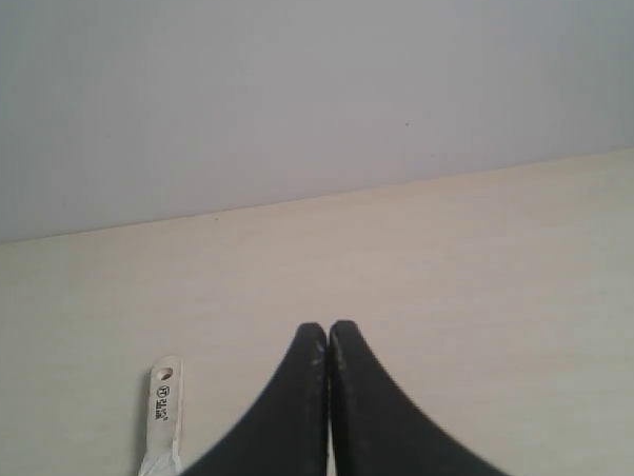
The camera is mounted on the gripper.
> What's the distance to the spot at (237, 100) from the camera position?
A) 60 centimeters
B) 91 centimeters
A
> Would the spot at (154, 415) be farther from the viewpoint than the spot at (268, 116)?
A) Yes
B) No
B
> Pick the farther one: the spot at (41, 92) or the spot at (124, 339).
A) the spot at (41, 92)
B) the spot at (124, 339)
A
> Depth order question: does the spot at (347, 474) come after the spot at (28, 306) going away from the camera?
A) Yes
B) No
B
